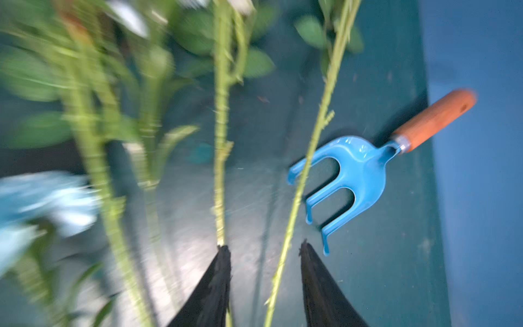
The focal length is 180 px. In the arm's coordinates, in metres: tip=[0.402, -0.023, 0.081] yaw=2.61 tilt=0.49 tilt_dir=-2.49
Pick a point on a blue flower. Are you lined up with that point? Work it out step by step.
Blue flower: pixel (55, 195)
Where the gripper would land: (246, 214)
Gap right in the picture: about -0.126 m
Gap up in the picture: about 0.025 m
Picture right, in the arm's axes = (cos(yaw), sin(yaw)) = (cos(2.61), sin(2.61)) = (-0.862, 0.507)
Picture up, in the arm's axes = (-sin(yaw), cos(yaw)) = (-0.507, -0.862)
Move = gap right * picture right + gap up * picture up = -0.126 * (-0.862, 0.507) + 0.025 * (-0.507, -0.862) = (0.096, -0.085) m
Target = tip + move = (0.402, -0.023) + (0.096, -0.085) = (0.498, -0.108) m
Length of the move = sqrt(0.096^2 + (-0.085)^2) = 0.128 m
Lined up (within 0.02 m)? 0.128 >= 0.02, so no
